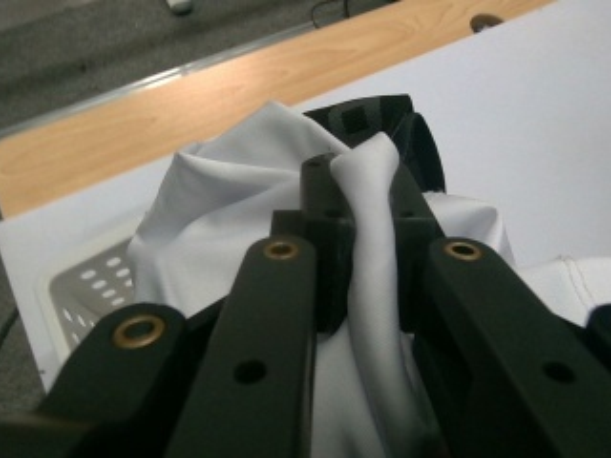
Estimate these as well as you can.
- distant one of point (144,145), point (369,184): Point (144,145)
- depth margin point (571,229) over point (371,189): 25.8 centimeters
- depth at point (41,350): 28.5 centimeters
